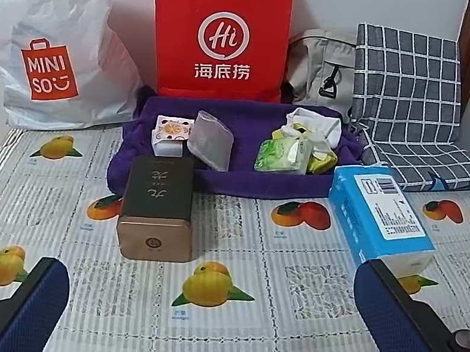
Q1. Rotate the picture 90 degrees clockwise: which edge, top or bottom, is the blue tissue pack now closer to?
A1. bottom

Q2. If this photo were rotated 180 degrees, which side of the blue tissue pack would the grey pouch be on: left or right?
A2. right

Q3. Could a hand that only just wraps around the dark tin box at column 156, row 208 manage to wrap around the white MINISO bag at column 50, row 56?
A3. no

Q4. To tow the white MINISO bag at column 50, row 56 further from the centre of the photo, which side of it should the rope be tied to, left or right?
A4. left

